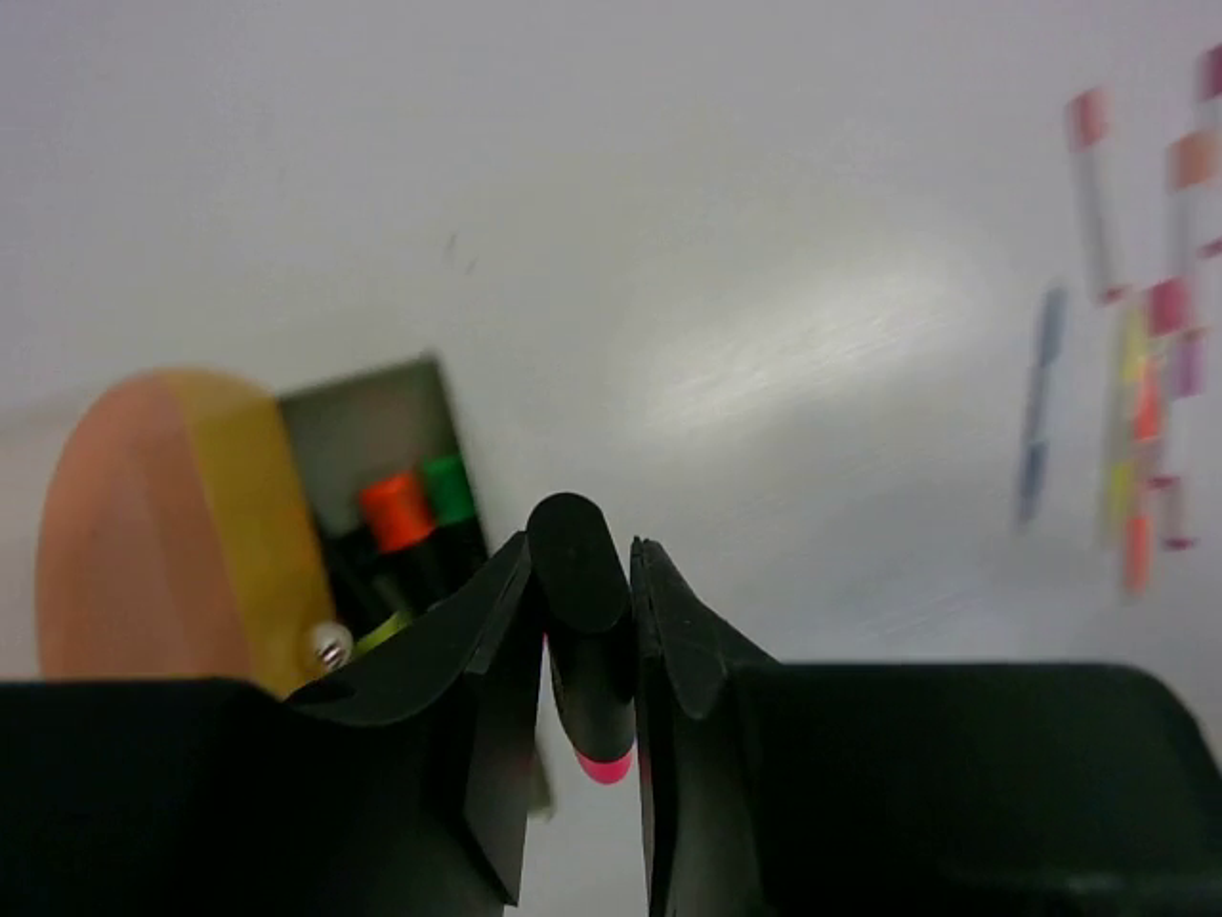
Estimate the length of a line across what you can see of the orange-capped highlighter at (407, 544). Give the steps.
True size ~ 2.8 cm
Endpoints: (382, 556), (432, 533)
Size in the image = sqrt((432 - 382)**2 + (556 - 533)**2) = 55 px
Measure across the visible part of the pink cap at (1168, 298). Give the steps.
True size ~ 3.2 cm
Endpoints: (1168, 279), (1168, 333)
Size in the image = 333 - 279 = 54 px
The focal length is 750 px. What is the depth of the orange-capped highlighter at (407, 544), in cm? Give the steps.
Distance = focal length * true size / size in the image = 750 * 2.8 / 55 = 38.2 cm
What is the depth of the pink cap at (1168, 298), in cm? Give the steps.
Distance = focal length * true size / size in the image = 750 * 3.2 / 54 = 44.4 cm
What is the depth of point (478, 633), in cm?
9.6
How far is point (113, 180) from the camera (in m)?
0.405
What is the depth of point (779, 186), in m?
0.428
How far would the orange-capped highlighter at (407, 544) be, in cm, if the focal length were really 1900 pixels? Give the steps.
Distance = focal length * true size / size in the image = 1900 * 2.8 / 55 = 96.7 cm
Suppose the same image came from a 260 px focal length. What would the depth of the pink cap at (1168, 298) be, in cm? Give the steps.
Distance = focal length * true size / size in the image = 260 * 3.2 / 54 = 15.4 cm
